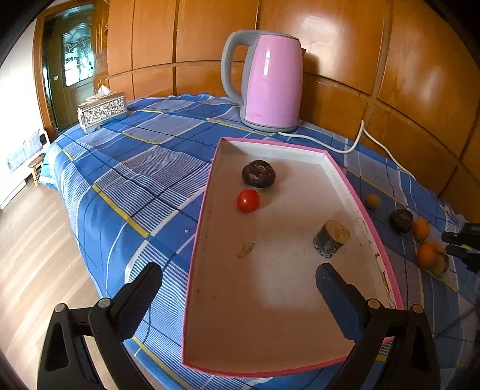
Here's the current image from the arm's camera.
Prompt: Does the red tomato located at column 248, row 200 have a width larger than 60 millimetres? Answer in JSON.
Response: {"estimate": false}

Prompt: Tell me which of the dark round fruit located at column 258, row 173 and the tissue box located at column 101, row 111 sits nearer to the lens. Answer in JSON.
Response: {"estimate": "dark round fruit"}

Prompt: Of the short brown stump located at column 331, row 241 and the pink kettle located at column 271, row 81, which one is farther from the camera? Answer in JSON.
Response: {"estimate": "pink kettle"}

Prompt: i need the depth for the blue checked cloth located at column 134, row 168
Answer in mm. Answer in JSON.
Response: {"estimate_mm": 264}

